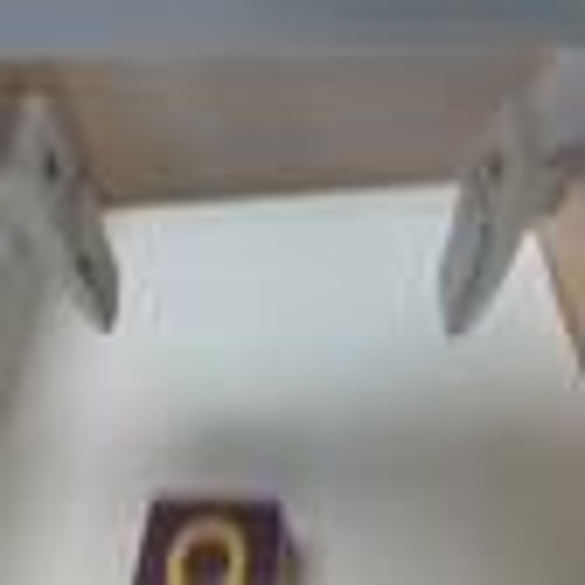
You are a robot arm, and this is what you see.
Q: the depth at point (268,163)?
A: 30.8 centimeters
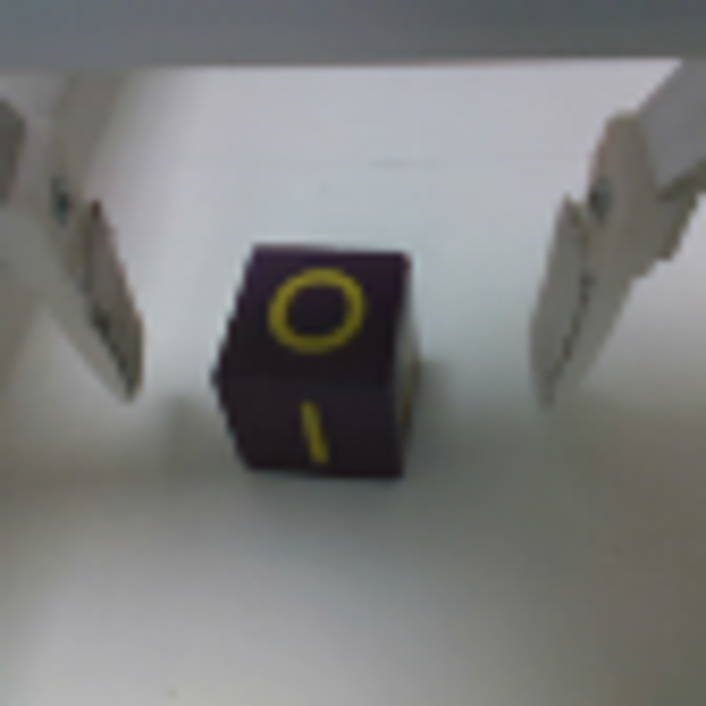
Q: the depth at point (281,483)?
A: 19.6 centimeters
